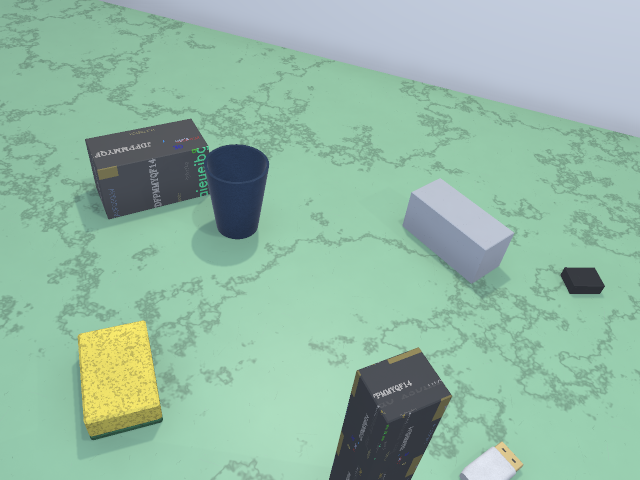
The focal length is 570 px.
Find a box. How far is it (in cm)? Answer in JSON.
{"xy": [457, 229], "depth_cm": 62.0}
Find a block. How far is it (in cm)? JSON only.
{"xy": [582, 280], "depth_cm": 63.7}
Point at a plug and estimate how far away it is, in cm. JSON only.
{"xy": [493, 465], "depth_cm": 47.8}
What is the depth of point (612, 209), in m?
0.76
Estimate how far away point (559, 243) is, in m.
0.70
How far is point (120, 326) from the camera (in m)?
0.52
